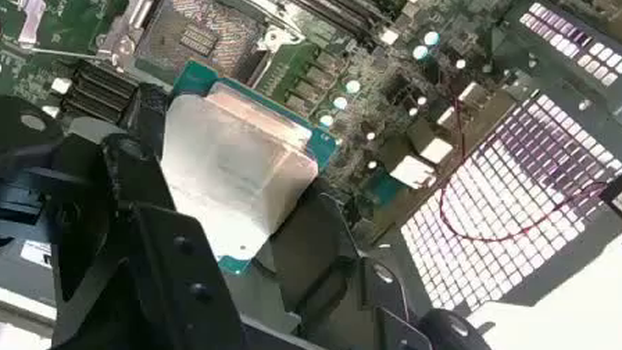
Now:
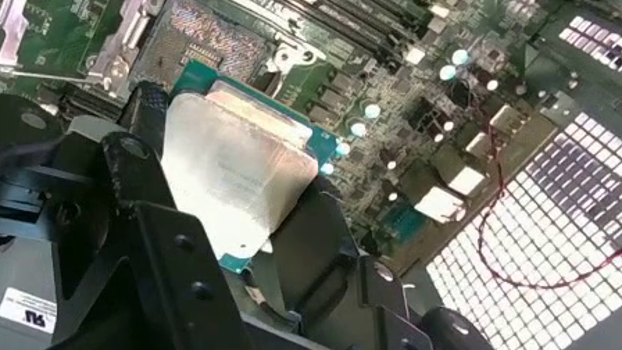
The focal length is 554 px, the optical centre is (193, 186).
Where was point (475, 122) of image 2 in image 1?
[447, 98]
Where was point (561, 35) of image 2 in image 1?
[521, 19]
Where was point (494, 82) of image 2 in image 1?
[463, 61]
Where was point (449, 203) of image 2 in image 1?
[421, 171]
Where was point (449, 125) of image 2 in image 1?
[422, 100]
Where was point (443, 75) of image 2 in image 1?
[417, 55]
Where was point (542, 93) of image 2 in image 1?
[506, 72]
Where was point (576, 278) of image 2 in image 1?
[520, 232]
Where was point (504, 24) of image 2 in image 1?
[472, 9]
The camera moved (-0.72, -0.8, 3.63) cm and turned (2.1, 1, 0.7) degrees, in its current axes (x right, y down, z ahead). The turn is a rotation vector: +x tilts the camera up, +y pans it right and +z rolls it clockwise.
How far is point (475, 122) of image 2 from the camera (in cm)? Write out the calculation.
In image 1: (447, 98)
Lens distortion: small
Corrected for the turn = (447, 98) rotated by (-2.1, -1, -0.7) degrees = (433, 116)
Parallax in x = 433 - 475 = -42 px
Pixels from centre = 433 - 193 = 240 px
Depth = (focal length · move right - pixels from centre · move ahead) / parallax = (554 · (-0.72) - 240 · 3.63) / (-42) = (-398.88 - 871.2) / (-42) = -1270.08 / (-42) = 30.2 cm
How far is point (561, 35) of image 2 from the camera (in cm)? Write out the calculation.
In image 1: (521, 19)
Lens distortion: too large to triangulate
Depth by eye ≈ 26.0 cm
